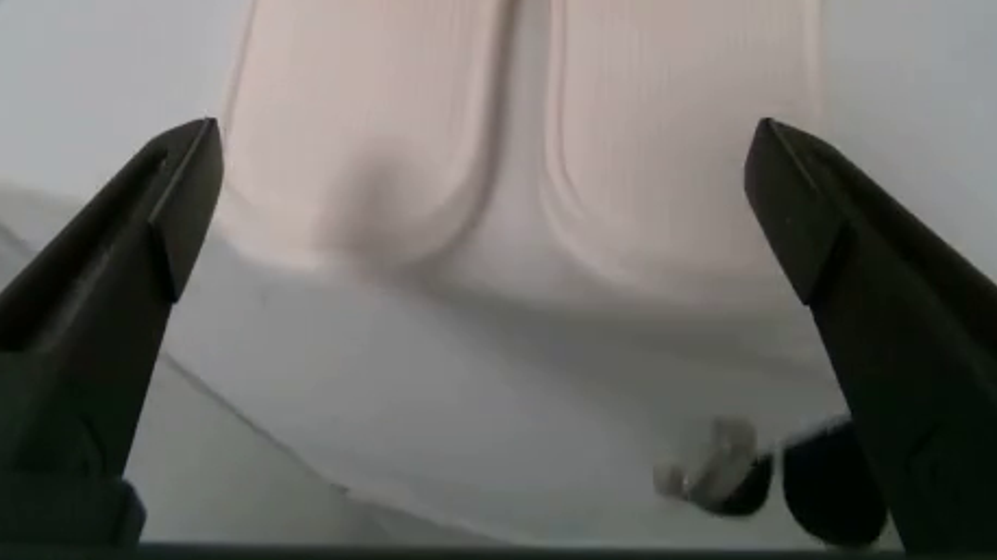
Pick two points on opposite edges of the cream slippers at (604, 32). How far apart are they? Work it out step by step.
Actual size ≈ 17.4 cm
Opposite edges: (255, 6), (817, 49)
Size in pixels = √((817 − 255)² + (49 − 6)²) = 564 px
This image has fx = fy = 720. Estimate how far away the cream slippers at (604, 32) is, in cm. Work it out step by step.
Distance from the camera = focal length × actual size / size in pixels = 720 × 17.4 / 564 = 22.2 cm
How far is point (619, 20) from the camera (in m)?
0.22
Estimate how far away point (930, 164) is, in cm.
20.3
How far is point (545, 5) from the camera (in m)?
0.23
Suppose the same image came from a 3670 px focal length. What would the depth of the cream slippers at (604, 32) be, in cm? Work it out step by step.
Distance from the camera = focal length × actual size / size in pixels = 3670 × 17.4 / 564 = 113.2 cm
